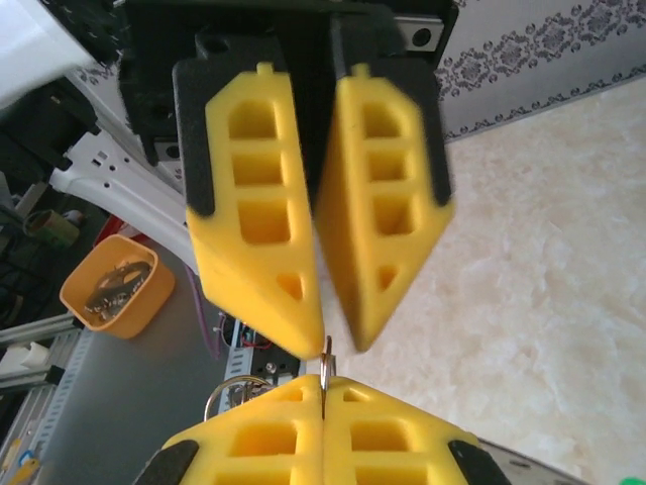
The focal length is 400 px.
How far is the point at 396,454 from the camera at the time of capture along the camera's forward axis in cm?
6.1

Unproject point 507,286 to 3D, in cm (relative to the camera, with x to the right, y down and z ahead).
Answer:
(21.5, 4.6, 46.2)

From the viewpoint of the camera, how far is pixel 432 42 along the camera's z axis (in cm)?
13.2

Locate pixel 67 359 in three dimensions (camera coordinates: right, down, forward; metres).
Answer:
(-0.487, 0.214, 0.747)

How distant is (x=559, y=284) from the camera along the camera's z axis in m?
0.44

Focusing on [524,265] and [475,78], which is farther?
[475,78]

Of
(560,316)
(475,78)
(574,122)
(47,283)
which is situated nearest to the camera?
(560,316)

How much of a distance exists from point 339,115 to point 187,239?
1.212 ft

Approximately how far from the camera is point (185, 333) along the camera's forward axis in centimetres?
64.8

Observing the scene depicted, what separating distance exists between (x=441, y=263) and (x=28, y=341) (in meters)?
0.85

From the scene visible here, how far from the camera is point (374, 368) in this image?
0.47 meters

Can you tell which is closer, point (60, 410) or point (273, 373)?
point (273, 373)

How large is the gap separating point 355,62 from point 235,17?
34 mm

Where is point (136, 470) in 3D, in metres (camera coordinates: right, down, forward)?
(-0.252, 0.301, 0.530)

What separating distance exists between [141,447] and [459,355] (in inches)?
17.70

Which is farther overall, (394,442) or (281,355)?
(281,355)

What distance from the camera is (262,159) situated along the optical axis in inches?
3.53

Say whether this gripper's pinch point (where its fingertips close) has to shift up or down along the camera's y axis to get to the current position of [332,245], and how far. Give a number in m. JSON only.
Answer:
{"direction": "up", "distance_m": 0.036}

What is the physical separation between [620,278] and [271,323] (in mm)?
460

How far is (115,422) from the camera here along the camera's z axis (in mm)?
598

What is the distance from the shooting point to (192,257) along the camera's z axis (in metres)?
0.45

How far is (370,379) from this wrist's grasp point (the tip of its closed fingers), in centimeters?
39.7

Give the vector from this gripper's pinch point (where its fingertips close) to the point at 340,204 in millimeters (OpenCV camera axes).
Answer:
(4, -46, 11)

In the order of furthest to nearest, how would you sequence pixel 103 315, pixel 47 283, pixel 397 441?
pixel 47 283 → pixel 103 315 → pixel 397 441

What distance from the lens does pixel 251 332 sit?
1.908 ft

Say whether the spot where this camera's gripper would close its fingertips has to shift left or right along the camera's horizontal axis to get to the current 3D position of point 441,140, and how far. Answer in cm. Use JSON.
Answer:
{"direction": "right", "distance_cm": 2.9}

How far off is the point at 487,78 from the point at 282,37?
0.63 m
